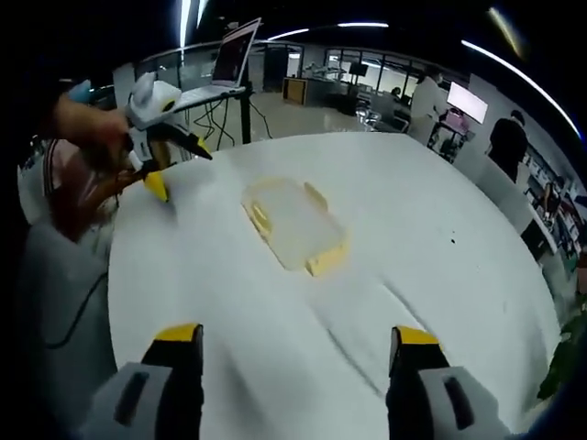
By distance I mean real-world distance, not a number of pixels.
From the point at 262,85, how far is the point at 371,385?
631.2 centimetres

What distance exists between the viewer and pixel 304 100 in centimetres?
389.9

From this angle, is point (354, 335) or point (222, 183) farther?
point (222, 183)

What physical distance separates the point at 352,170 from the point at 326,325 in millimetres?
353

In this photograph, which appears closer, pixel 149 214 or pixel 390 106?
pixel 149 214

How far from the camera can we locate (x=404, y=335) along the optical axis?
83 mm

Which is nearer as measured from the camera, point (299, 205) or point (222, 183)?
point (299, 205)

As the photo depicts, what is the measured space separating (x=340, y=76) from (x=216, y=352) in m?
5.699

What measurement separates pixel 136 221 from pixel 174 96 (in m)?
0.230

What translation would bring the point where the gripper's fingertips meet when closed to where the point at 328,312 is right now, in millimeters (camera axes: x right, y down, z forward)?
(28, 33, 80)

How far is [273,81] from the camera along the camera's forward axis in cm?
432.3

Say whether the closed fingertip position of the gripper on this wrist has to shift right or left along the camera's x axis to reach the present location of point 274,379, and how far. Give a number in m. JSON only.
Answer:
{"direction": "left", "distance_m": 0.031}

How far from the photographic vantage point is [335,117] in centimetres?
351.9

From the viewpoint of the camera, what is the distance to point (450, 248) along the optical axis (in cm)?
28.7

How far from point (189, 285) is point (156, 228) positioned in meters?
0.135

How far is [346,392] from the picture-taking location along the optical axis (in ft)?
0.475

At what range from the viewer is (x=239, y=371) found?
15.4 centimetres

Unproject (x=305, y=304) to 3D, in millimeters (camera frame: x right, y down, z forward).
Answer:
(13, 80, 211)

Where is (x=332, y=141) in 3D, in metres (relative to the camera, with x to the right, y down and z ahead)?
(0.117, -0.288, 0.538)

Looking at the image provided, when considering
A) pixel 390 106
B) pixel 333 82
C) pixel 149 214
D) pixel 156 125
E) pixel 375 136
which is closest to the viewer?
pixel 156 125

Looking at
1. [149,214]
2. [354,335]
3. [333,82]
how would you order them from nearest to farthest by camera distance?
[354,335]
[149,214]
[333,82]

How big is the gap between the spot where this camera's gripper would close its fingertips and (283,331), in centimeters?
8.1

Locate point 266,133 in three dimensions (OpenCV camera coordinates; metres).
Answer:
(-0.406, -1.479, 2.511)

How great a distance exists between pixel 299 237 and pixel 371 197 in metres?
0.187

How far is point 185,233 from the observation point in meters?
0.264

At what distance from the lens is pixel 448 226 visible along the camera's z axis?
0.330m

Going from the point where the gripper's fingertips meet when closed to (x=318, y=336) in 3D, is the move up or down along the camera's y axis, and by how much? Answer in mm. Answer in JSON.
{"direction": "down", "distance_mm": 55}
